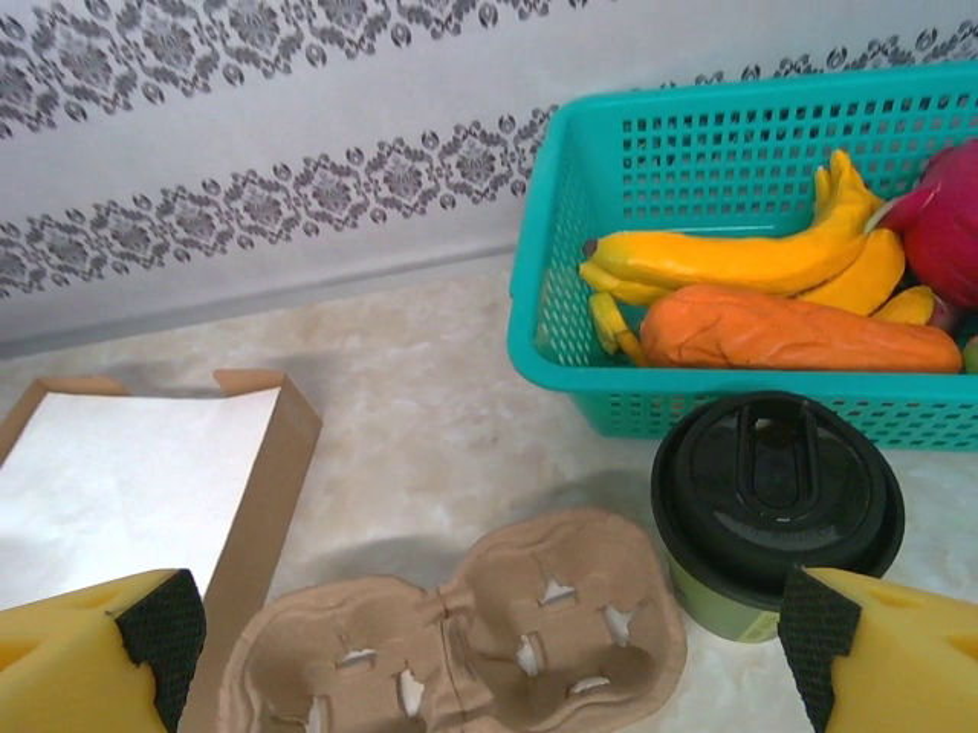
If this photo were rotated 90 degrees counterclockwise, would the lid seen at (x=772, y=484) end up nearer the top or bottom?
Answer:
Top.
To put the lid at the image centre by sliding the object itself, should it move left or right?
Answer:
Left.
If the image were cropped to keep only x < width / 2, would the part of the basket seen at (x=718, y=159) be cut out?
Answer:
Yes.
